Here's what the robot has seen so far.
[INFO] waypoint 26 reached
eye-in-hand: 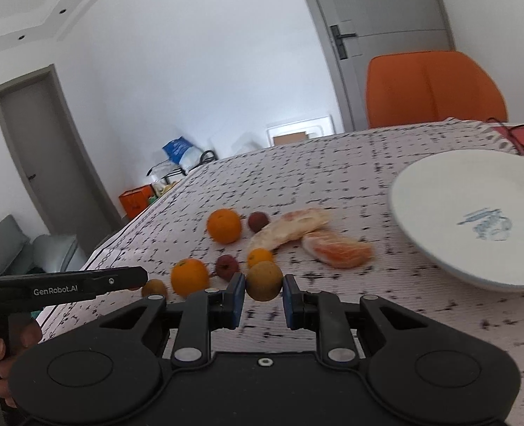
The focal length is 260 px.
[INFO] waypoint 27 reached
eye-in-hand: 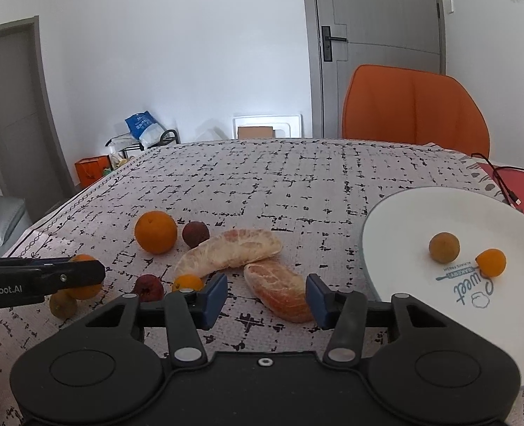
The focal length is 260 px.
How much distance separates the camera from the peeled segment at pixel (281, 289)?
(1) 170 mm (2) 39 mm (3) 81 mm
1
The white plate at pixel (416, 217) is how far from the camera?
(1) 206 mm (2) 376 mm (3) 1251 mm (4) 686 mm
1
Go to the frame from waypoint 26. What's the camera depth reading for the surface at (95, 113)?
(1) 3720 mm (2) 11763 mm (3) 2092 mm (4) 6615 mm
3
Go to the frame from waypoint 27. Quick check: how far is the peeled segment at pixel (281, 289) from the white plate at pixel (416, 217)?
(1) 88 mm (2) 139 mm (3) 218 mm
2
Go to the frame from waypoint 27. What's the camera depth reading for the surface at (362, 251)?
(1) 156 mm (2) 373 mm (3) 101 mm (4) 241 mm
1
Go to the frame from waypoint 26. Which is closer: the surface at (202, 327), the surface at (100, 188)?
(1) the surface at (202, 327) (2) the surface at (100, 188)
1
